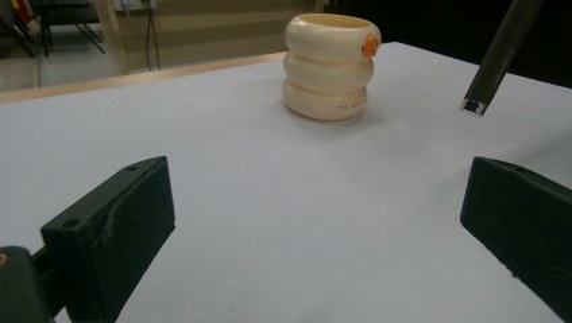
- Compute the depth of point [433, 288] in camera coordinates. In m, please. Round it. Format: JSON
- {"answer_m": 0.17}
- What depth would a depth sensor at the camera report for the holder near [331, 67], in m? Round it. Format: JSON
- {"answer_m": 0.30}
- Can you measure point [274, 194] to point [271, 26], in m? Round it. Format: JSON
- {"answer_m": 1.64}
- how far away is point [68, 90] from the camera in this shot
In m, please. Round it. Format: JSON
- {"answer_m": 0.41}
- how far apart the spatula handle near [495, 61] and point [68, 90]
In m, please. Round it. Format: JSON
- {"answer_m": 0.50}
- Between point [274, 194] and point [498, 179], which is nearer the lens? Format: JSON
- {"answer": "point [498, 179]"}
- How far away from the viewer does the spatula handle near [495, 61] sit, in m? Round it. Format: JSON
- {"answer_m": 0.22}
